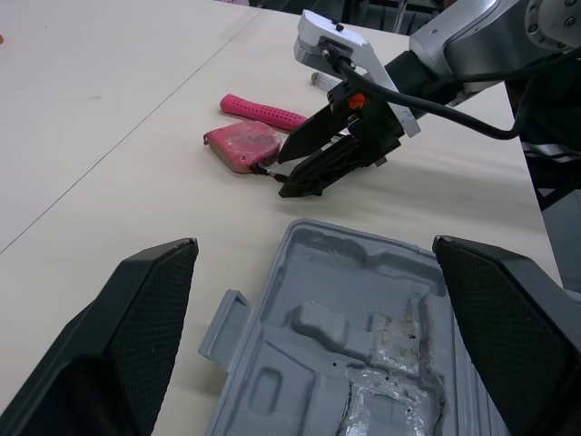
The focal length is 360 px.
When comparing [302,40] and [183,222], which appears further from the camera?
[183,222]

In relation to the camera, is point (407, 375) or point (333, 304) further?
point (333, 304)

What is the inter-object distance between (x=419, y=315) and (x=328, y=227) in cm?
8.3

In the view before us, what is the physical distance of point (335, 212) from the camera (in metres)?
0.29

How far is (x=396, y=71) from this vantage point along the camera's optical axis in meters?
0.26

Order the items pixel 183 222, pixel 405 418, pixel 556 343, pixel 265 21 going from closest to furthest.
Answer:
pixel 556 343 < pixel 405 418 < pixel 183 222 < pixel 265 21

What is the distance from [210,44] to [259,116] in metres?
0.23

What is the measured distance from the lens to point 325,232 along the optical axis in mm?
252

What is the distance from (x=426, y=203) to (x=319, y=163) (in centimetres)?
10.4

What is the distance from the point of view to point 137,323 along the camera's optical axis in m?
0.07

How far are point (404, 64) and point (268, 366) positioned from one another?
0.739ft

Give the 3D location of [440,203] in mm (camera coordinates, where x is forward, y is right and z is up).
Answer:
(308, 133, 15)

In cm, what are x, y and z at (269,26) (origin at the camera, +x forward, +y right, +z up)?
(58.1, -3.1, 31.8)

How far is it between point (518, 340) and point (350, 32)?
0.23 metres

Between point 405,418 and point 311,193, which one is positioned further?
point 311,193

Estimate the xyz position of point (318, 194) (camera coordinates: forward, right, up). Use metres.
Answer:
(0.302, 0.025, 0.021)

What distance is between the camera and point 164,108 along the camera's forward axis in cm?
39.3

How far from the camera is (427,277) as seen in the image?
24.3cm

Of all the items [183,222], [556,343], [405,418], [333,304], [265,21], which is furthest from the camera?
[265,21]

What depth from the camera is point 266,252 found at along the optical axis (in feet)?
0.86

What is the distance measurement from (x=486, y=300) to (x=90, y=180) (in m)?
0.32

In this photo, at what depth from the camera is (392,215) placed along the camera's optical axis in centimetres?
29.5

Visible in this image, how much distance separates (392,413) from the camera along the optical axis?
7.36 inches
